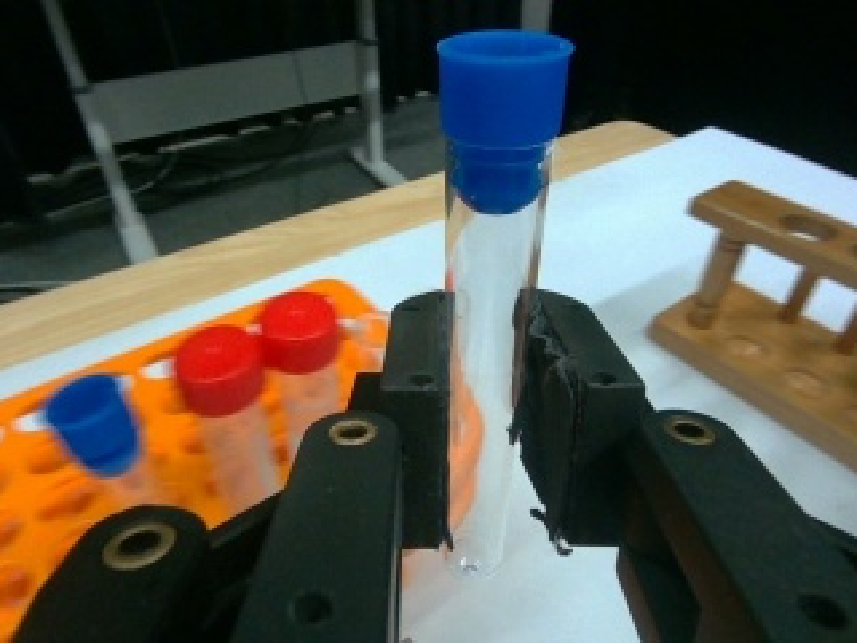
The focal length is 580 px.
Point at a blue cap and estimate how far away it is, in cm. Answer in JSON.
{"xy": [89, 419], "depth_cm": 11.9}
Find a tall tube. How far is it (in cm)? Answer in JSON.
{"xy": [504, 68], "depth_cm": 5.8}
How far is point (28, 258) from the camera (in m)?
1.506
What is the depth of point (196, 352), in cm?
13.1
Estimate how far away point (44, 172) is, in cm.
180.3
